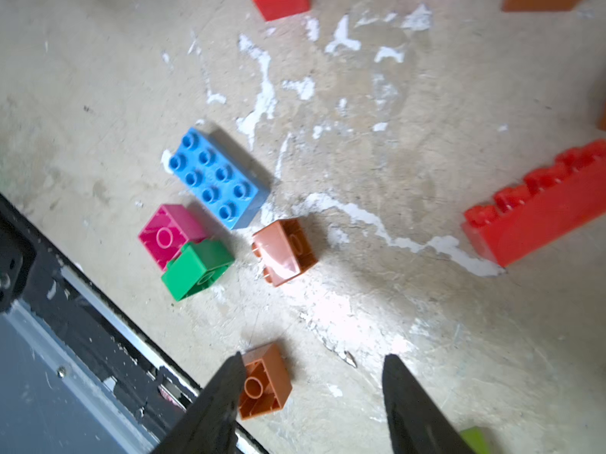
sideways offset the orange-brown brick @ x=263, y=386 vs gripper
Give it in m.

0.031 to the left

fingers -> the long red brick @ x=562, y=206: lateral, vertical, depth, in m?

0.106 to the right, 0.045 up, 0.039 forward

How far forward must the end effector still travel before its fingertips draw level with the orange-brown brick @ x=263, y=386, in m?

0.041

